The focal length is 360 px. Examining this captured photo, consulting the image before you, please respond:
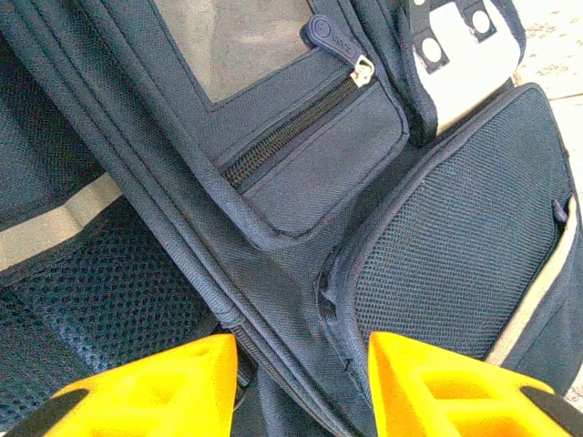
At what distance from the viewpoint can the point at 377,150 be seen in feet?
0.577

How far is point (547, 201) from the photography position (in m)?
0.237

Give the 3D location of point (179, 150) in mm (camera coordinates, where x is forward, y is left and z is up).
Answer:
(122, 40, 23)

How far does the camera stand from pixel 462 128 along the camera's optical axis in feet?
0.654

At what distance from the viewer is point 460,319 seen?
0.589ft

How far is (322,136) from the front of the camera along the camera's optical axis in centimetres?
16.0

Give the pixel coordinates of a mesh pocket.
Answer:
[455, 237]

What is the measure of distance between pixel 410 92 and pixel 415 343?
0.506ft

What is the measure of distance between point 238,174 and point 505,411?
0.352ft

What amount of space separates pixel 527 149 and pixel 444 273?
0.379 ft

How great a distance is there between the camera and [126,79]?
118 millimetres

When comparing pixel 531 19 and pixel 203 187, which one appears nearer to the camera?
pixel 203 187

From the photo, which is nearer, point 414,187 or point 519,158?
point 414,187

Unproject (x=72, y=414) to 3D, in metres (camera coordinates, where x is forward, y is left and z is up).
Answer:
(0.057, 0.036, -0.031)

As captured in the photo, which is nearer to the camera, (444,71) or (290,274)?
(290,274)

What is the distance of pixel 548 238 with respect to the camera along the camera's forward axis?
0.765 ft

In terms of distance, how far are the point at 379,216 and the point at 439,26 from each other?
0.137 metres

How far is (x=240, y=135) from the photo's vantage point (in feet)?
0.454
